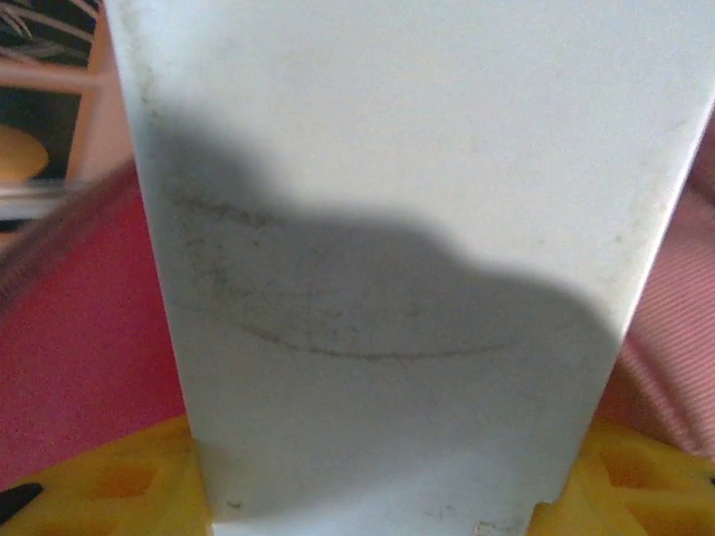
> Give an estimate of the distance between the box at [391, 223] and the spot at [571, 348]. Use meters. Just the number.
0.03
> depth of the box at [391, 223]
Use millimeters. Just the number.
53
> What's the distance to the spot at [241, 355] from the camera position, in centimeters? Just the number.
6
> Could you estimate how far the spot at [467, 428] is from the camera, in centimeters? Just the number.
7
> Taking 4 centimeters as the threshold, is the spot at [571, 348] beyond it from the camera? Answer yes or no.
Yes.
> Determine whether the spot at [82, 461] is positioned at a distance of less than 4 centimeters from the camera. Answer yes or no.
No.
